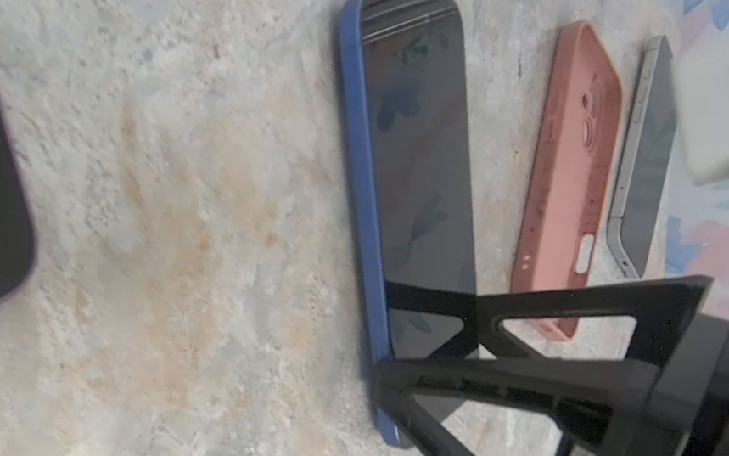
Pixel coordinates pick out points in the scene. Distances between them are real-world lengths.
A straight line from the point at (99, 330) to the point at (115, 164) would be four centimetres long.
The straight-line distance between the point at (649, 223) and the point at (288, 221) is thirty-eight centimetres.
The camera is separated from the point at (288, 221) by eighteen centimetres.
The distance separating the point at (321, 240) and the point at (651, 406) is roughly ten centimetres.
